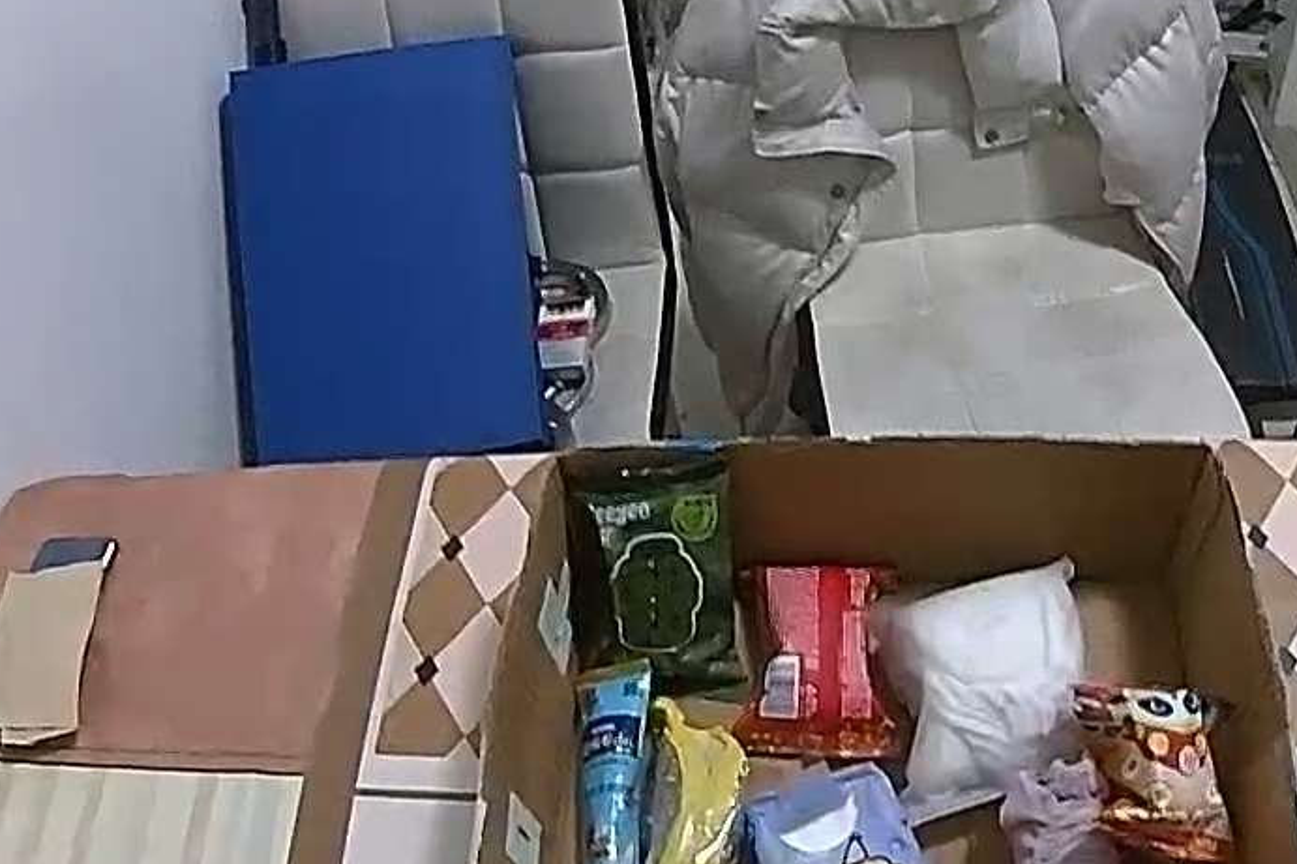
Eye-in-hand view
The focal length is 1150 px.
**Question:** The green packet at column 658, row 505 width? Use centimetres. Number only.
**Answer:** 6.3

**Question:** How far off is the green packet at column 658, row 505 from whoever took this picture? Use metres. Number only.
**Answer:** 0.535

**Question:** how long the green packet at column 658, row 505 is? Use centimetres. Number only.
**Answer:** 11.4

